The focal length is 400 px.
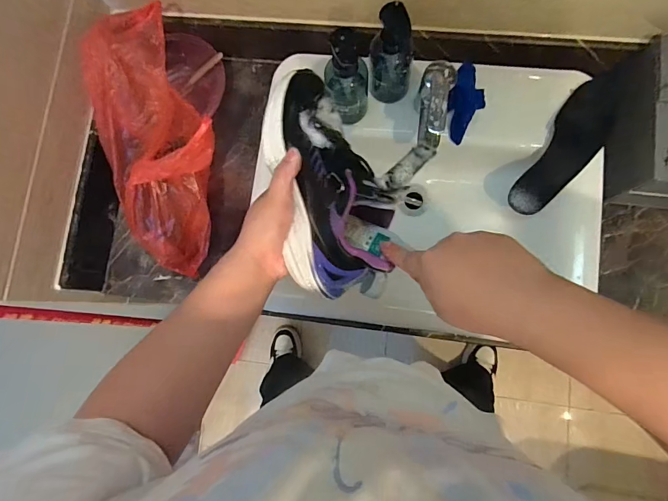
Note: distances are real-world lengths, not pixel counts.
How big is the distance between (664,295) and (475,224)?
0.332 metres

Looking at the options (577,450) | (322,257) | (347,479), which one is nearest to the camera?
(347,479)

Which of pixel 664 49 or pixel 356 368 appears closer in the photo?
pixel 356 368

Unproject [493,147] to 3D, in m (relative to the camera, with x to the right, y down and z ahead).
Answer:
(0.281, -0.183, 0.704)

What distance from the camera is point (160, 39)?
618 millimetres

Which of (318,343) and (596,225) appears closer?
(596,225)

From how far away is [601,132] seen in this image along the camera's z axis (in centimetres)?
60.9

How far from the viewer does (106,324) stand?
0.797 metres

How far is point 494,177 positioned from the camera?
2.290 ft

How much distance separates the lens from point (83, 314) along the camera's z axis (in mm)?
737

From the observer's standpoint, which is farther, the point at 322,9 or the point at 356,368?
the point at 322,9

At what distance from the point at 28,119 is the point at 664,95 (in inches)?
36.50

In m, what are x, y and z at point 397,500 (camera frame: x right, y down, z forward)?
(0.031, 0.123, 0.196)

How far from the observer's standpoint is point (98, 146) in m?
0.710

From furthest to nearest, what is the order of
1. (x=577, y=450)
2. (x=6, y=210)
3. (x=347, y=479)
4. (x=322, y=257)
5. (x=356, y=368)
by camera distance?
(x=577, y=450)
(x=6, y=210)
(x=356, y=368)
(x=322, y=257)
(x=347, y=479)

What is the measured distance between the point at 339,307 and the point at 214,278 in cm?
33.5

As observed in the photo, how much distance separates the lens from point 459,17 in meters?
0.623

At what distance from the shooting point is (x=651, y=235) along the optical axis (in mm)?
694

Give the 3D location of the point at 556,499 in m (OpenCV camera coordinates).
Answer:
(0.116, 0.129, 0.207)

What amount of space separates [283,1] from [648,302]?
805mm

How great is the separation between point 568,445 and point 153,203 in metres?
1.417

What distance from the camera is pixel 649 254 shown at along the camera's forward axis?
0.693 meters

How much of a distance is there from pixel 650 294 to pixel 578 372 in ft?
1.858
